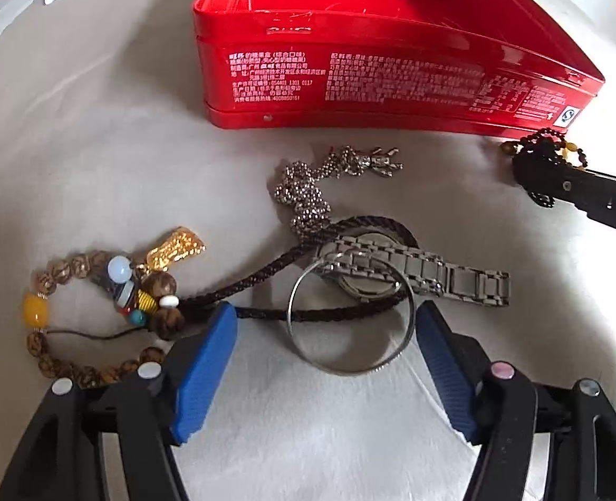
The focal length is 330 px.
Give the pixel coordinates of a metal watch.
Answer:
(408,271)

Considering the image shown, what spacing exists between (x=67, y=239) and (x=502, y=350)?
0.214 metres

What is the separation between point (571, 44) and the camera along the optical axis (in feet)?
0.456

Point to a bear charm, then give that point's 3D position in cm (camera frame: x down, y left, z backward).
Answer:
[307, 192], at (-2.6, 0.0, -14.4)

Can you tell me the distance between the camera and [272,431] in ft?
0.355

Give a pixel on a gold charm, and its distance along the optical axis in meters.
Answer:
[176, 249], 0.127 meters

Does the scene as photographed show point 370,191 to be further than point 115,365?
Yes

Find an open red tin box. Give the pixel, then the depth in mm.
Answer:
(377, 91), 141 mm

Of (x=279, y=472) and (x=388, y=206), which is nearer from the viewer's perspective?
(x=279, y=472)

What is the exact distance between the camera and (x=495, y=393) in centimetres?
6.5

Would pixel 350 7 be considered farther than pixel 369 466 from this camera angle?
Yes

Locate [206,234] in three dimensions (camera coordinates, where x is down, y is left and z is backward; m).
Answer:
(-0.006, 0.044, -0.136)

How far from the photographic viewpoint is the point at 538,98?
0.458 ft

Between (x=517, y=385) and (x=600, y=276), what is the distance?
0.154m

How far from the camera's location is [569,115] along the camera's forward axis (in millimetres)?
150

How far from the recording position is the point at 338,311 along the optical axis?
0.126m

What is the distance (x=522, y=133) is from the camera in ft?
0.558

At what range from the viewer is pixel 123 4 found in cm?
22.1

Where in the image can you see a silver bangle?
(352,309)

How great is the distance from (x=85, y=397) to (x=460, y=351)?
0.346 feet

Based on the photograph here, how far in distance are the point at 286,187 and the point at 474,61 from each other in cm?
11.1

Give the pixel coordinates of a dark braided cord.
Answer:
(240, 287)

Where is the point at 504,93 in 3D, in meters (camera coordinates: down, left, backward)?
(-0.086, -0.108, -0.139)
